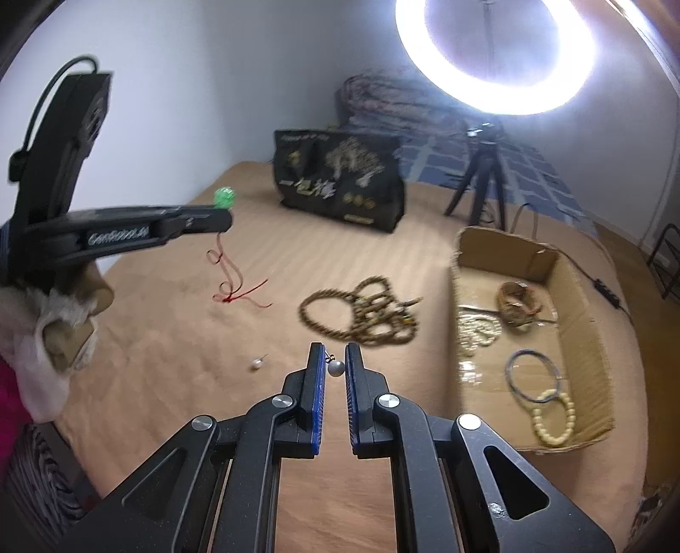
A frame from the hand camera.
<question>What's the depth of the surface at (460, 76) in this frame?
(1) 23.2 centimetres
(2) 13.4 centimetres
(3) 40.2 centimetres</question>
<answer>(1)</answer>
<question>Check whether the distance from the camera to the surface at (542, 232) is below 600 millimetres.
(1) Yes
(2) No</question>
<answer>(1)</answer>
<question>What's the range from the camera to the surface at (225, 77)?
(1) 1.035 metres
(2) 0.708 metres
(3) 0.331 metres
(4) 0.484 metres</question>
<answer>(4)</answer>
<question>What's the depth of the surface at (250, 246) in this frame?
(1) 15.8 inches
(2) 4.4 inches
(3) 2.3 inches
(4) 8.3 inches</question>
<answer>(1)</answer>
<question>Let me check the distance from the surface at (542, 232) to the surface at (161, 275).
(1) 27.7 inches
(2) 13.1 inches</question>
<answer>(1)</answer>
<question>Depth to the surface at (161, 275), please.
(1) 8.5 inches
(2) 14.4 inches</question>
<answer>(2)</answer>
